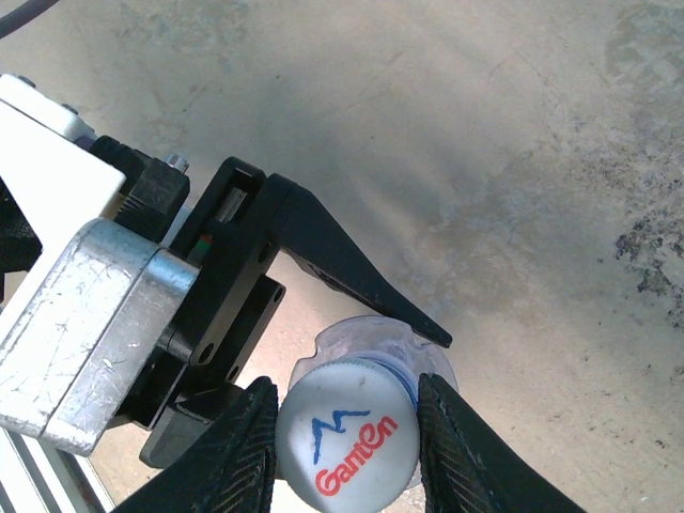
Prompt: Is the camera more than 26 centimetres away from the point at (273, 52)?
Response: yes

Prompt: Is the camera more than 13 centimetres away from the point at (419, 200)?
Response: yes

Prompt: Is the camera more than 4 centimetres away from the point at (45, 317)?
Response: yes

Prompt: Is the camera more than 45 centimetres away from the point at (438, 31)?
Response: no

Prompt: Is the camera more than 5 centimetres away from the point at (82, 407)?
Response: yes

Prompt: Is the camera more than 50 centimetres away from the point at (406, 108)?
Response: no

